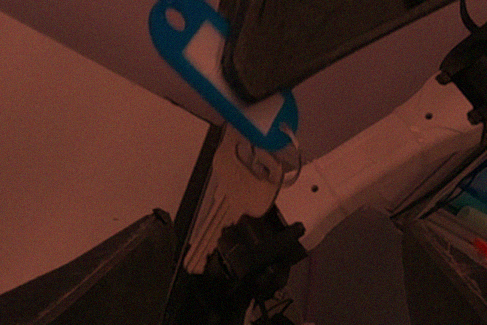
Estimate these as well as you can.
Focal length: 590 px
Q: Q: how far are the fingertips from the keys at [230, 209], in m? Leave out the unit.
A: 0.369
